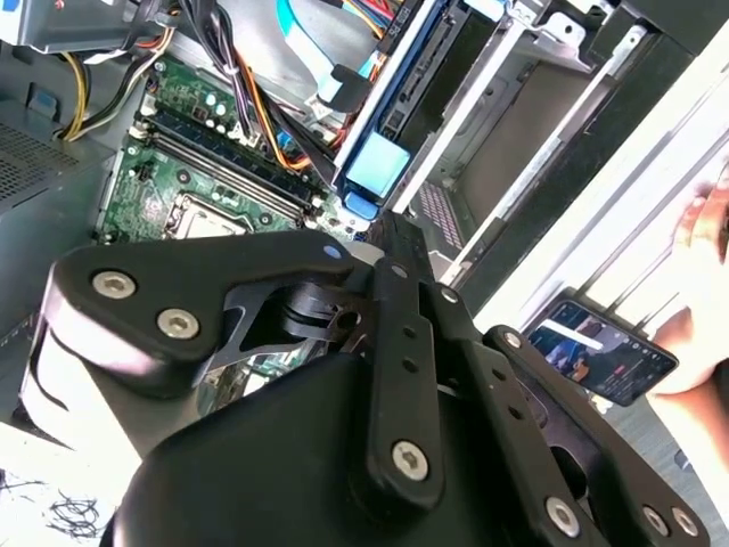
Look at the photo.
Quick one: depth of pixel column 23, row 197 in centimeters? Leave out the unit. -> 27.8
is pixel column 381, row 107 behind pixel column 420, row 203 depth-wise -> no
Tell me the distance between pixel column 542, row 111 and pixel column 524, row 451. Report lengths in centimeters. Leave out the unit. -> 24.9
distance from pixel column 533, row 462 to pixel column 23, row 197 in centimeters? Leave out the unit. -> 32.4
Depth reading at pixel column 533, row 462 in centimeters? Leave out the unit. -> 7.3
